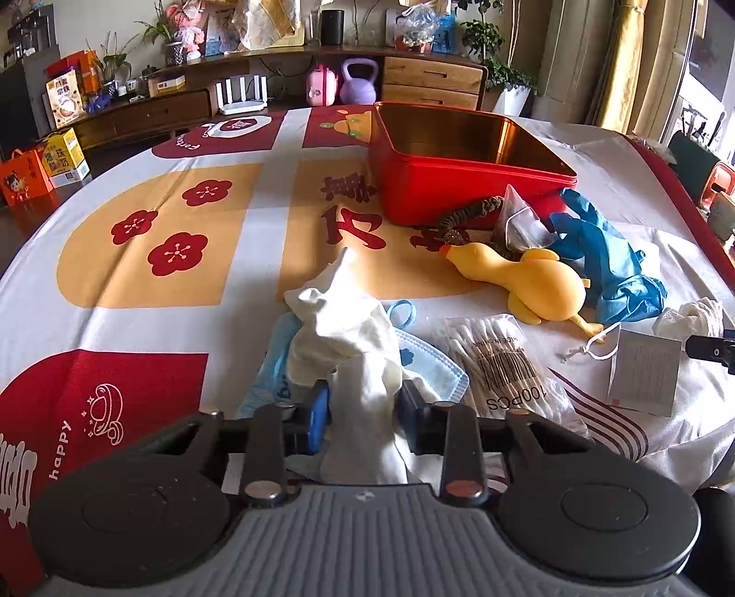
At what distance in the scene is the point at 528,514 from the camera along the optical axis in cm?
4.8

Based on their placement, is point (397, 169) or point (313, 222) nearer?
point (397, 169)

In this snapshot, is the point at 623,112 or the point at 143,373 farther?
the point at 623,112

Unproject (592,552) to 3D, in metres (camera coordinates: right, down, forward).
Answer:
(0.037, 0.040, 0.036)

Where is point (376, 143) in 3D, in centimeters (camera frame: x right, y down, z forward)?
(1.3, -16.7, 32.7)

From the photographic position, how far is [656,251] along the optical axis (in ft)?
0.891

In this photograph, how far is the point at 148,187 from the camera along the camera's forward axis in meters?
0.335

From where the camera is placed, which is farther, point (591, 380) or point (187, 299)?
point (187, 299)

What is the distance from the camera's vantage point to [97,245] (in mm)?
262

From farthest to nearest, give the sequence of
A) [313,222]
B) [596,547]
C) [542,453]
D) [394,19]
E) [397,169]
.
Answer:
[394,19]
[313,222]
[397,169]
[542,453]
[596,547]

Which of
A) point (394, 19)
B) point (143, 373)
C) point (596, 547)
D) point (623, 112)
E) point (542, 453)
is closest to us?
point (596, 547)

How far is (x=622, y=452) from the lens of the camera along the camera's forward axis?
0.447 ft

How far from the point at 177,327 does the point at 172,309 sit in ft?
0.062

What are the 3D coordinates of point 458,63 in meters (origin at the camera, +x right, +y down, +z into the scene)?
(0.462, -1.184, 1.330)

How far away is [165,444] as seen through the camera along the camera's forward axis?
0.241ft

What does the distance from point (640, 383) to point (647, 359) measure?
16 mm

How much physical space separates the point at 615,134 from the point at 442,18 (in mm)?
1427

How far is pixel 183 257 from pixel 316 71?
5.169 ft

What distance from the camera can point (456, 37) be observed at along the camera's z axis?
1.430m

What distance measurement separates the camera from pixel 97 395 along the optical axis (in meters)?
0.165

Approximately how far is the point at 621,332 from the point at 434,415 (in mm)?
170

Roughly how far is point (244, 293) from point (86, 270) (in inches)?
6.83

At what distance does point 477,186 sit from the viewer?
260mm
